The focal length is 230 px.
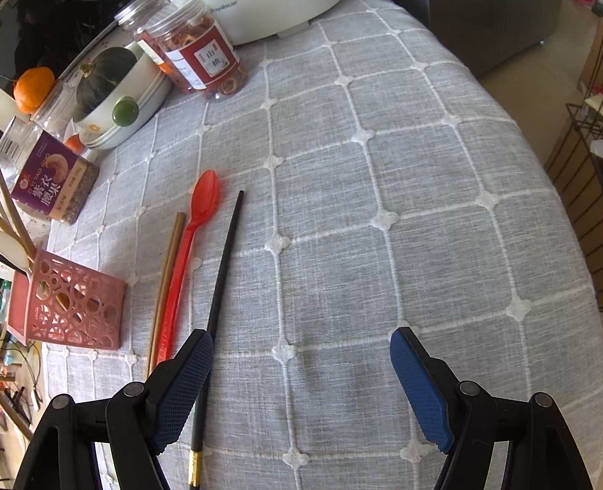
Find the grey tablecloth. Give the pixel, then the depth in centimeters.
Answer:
(377, 225), 17.0 centimeters

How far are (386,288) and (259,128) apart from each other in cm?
17.5

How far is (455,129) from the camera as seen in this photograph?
0.173 metres

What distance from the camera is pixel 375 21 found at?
0.243 meters

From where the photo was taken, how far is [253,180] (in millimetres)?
213

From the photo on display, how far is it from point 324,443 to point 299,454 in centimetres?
1.8

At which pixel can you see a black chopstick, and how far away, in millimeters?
[222, 263], 193 millimeters

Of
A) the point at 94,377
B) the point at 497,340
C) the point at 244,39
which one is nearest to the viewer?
the point at 497,340

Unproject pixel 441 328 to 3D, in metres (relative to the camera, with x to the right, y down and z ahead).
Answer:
(0.080, 0.047, 0.137)

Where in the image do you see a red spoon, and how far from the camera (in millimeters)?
[188,240], 205 millimeters

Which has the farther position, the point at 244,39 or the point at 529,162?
the point at 244,39

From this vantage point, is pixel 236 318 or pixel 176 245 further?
pixel 176 245

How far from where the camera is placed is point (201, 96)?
27.9cm

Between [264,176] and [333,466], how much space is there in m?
0.211

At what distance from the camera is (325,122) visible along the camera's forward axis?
21.1 cm

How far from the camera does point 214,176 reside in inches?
8.41

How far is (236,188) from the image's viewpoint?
0.216m

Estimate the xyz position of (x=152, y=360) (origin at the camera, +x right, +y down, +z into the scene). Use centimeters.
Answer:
(-12.1, 9.2, 18.4)

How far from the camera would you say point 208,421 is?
15.8 cm

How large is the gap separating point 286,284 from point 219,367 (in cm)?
7.5
